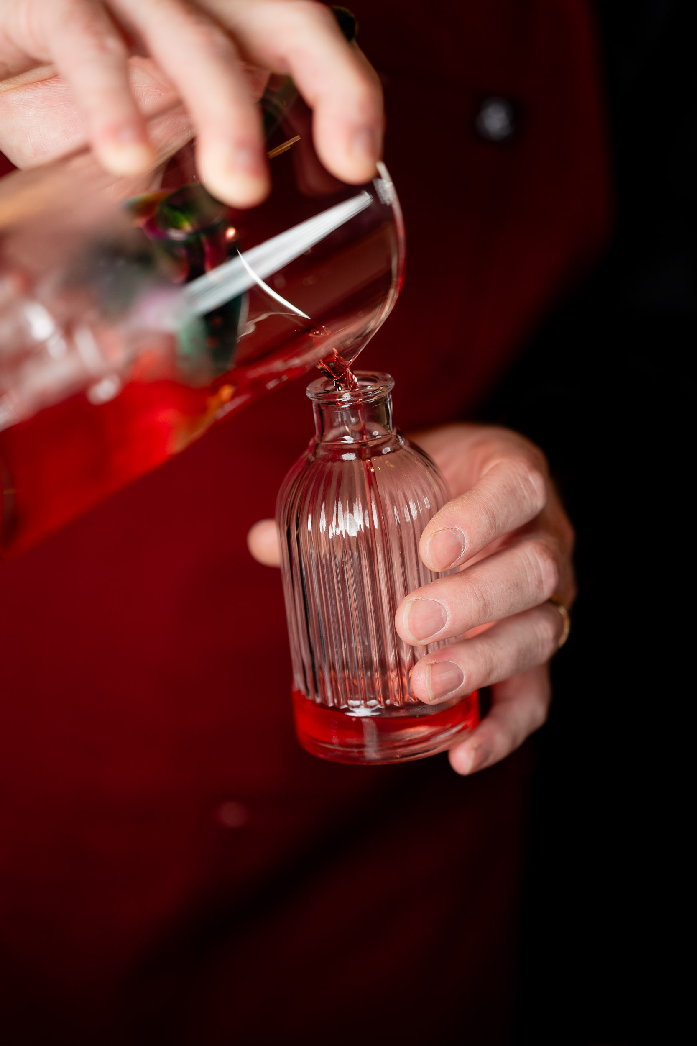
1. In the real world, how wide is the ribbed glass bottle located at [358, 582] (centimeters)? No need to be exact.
4 centimetres
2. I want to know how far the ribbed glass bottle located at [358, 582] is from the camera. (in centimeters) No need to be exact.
39 centimetres
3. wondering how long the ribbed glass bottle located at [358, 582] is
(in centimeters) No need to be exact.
11 centimetres
